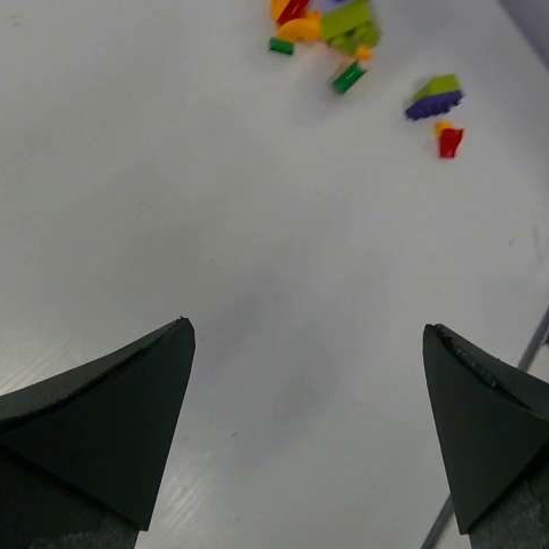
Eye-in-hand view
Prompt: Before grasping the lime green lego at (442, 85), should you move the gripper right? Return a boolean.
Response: true

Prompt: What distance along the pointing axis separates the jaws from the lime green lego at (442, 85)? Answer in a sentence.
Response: Projected onto the approach axis, the distance from the fingertips to the lime green lego at (442, 85) comes to 0.39m.

